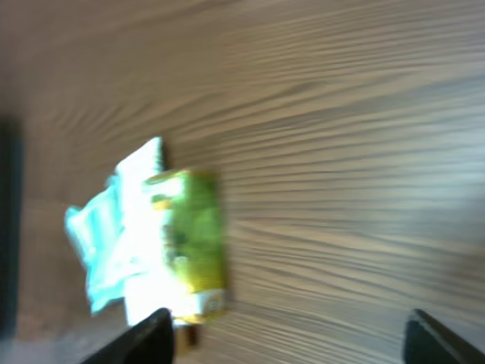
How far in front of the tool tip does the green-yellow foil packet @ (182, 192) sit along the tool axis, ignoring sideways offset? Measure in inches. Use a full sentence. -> Projected onto the approach axis, the distance from the fingertips to the green-yellow foil packet @ (182, 192) comes to 8.1 in.
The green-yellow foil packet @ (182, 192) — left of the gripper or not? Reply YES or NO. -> YES.
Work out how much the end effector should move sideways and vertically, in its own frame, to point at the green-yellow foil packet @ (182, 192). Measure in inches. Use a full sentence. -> The in-plane displacement from the gripper axis to the green-yellow foil packet @ (182, 192) amounts to 3.6 in left and 2.0 in down.
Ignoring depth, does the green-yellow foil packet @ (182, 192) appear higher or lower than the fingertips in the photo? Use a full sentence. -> In the photo, the green-yellow foil packet @ (182, 192) appears higher than the fingertips.
